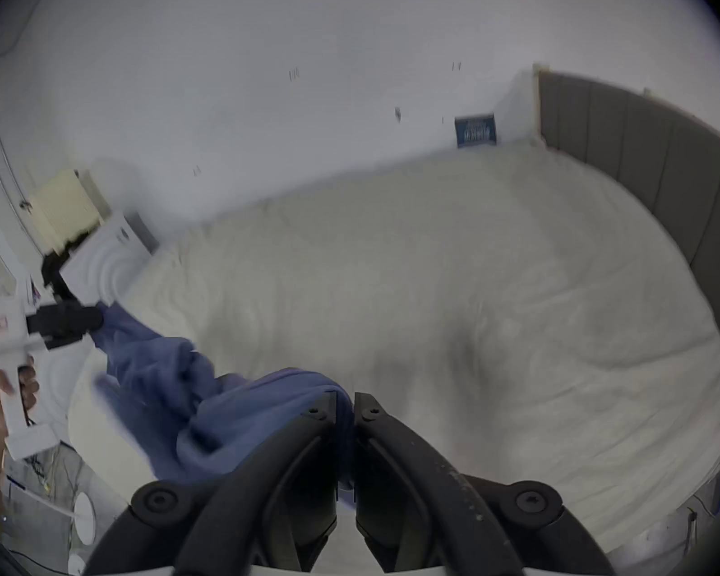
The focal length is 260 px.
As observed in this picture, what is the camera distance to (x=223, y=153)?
965 mm

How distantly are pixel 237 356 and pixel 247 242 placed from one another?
458 millimetres

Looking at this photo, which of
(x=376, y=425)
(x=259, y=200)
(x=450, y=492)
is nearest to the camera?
(x=450, y=492)

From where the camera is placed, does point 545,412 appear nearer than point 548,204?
Yes

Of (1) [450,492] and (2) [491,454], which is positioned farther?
(2) [491,454]

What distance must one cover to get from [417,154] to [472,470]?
1.071 m

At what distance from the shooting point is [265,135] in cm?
91.8

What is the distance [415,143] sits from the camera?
0.931m

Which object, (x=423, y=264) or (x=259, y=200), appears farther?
(x=259, y=200)

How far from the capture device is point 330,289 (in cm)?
51.4

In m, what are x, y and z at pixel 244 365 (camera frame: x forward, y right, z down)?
(0.438, -0.216, 0.147)

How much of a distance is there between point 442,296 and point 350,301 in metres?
0.167

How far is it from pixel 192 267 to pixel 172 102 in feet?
2.698

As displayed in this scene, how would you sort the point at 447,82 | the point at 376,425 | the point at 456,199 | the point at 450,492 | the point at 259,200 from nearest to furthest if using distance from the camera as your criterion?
the point at 450,492 → the point at 376,425 → the point at 456,199 → the point at 447,82 → the point at 259,200

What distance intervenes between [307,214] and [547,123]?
95.8 cm

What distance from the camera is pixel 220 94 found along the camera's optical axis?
0.767 meters

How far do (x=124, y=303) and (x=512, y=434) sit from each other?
137.6cm

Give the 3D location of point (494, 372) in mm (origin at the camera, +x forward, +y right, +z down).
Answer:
(312, 187, 117)

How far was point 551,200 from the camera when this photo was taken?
49.3 centimetres

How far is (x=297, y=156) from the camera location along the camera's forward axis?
989 mm

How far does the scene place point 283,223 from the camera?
0.800 m

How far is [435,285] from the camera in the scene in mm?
444

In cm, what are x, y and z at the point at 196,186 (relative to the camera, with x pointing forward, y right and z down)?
(107.8, -84.0, -52.6)
